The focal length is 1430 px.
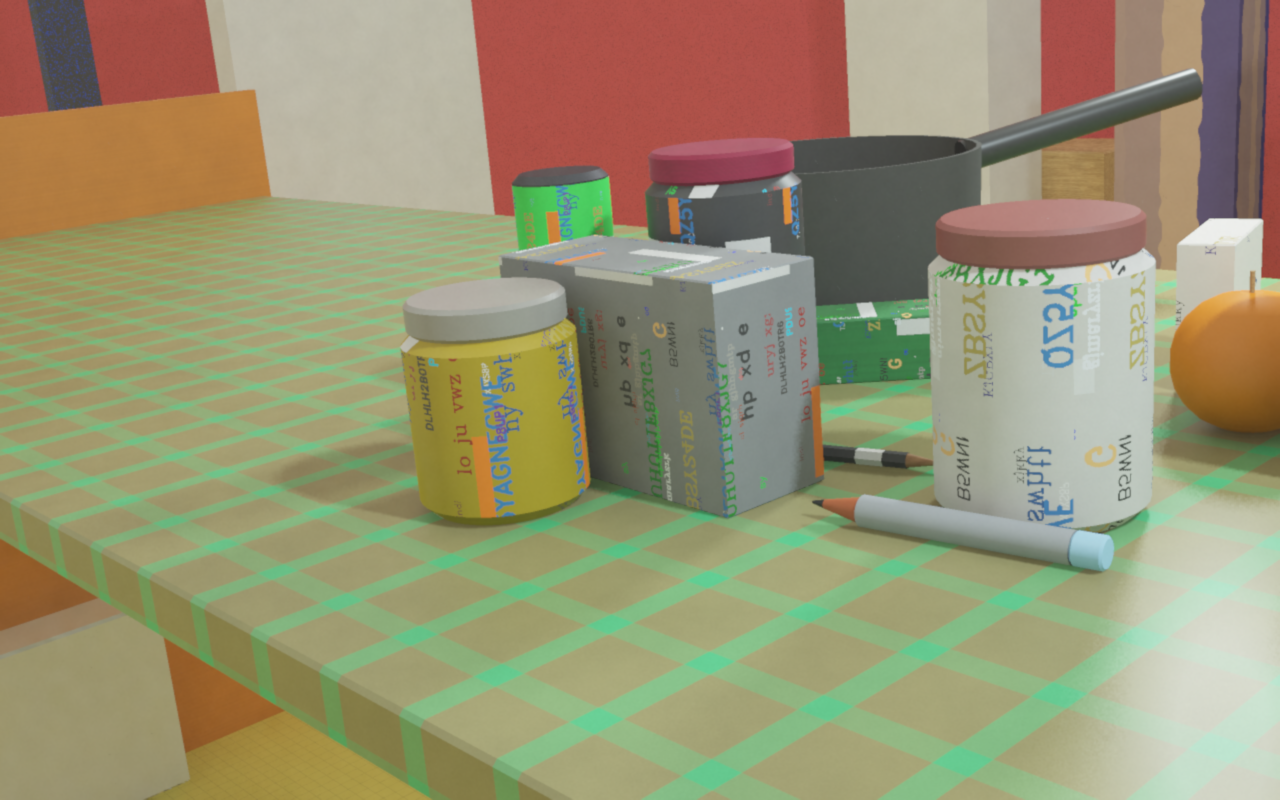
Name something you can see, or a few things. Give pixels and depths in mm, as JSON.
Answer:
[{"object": "marker", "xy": [977, 530], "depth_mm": 557}, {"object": "jar", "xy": [495, 400], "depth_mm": 615}]

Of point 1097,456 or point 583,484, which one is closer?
point 1097,456

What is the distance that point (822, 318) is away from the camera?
81.3 centimetres

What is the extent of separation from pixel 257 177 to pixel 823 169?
120.2 centimetres

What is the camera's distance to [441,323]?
612mm

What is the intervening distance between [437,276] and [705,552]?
2.406ft

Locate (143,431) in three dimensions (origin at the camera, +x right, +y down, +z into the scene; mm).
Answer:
(-293, 19, 840)

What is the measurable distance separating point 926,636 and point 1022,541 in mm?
76

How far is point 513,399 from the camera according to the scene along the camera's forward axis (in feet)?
2.02

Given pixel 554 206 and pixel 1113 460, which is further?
pixel 554 206

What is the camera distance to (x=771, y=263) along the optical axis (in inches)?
24.47

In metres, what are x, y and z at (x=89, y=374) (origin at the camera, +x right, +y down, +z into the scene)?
(-0.386, -0.018, 1.000)

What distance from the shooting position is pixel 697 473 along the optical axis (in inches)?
24.70

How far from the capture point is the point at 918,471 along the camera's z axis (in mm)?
659

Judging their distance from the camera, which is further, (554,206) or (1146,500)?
(554,206)

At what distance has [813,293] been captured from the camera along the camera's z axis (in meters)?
0.63

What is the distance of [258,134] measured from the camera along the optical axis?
2.00m

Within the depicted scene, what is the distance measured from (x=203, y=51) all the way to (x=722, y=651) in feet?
12.21
